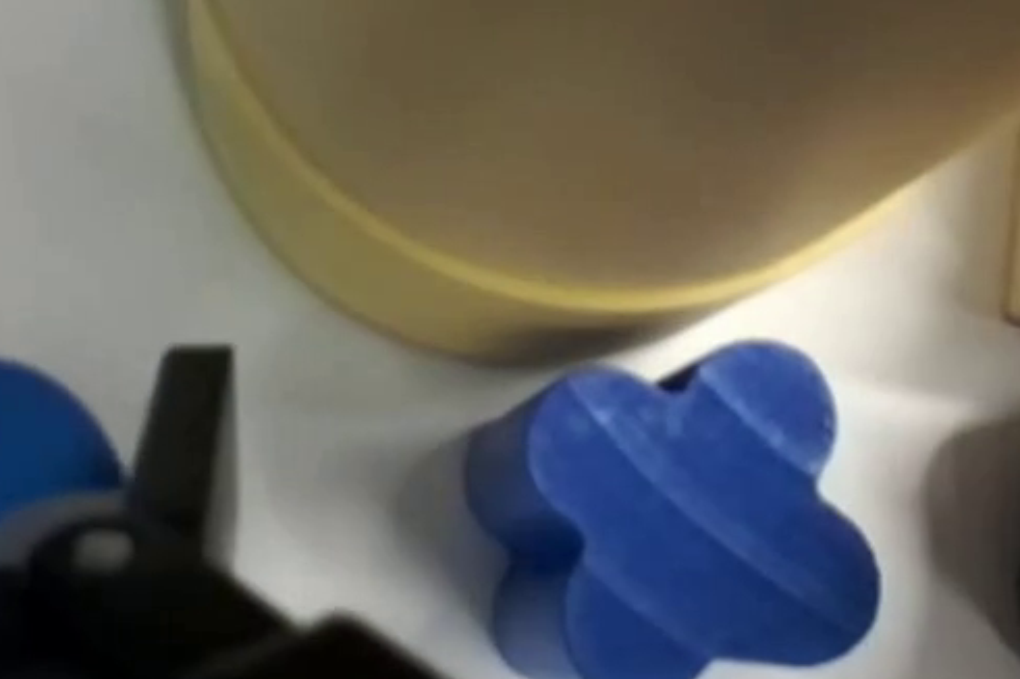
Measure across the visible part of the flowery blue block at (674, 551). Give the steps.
Actual size ≈ 3.3 cm
Edge pixels: (638, 376), (700, 673)
Apparent size = √((700 − 638)² + (673 − 376)²) = 303 px
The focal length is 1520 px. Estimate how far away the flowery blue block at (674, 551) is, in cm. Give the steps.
Depth = focal length × actual size / apparent size = 1520 × 3.3 / 303 = 16.6 cm
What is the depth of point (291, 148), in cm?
16.4
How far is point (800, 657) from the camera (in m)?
0.17
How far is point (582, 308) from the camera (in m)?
0.16
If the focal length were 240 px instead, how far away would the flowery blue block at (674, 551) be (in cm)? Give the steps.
Depth = focal length × actual size / apparent size = 240 × 3.3 / 303 = 2.6 cm
